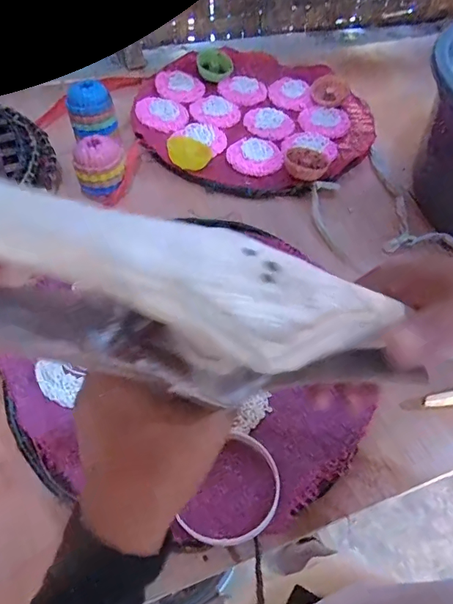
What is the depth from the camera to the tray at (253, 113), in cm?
66.1
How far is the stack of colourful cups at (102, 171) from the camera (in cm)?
53.8
